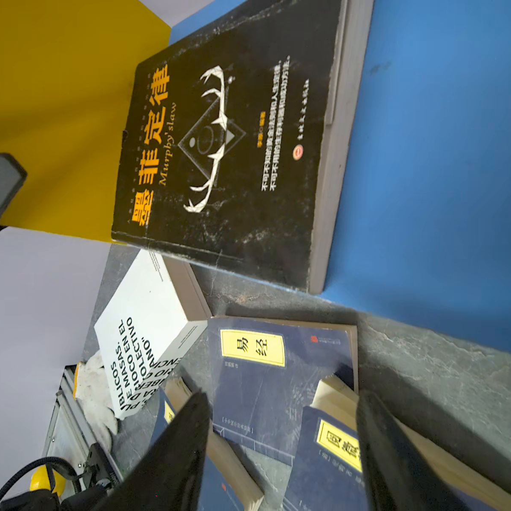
Query: From the camera's view, which side of the white book at column 150, row 323 should you push, left or right, to slide it toward the navy book at column 269, row 360?
Result: left
Query: Which way do you tap the navy book at column 269, row 360, left or right in this view, to open the gap between it and the white book at column 150, row 323?
Result: right
Query: Suppose we store range-from-camera for the white book at column 150, row 323 and the black book at column 244, row 105. Which gets the maximum of the two ranges, the white book at column 150, row 323 or the black book at column 244, row 105?
Result: the white book
Query: If a horizontal line swept down the image from its top edge, which would it touch first, the white book at column 150, row 323 or the black book at column 244, row 105?
Result: the black book
Query: In a depth map from this camera where larger values mean farther, would the white book at column 150, row 323 have a smaller value than the black book at column 244, row 105?
Result: no
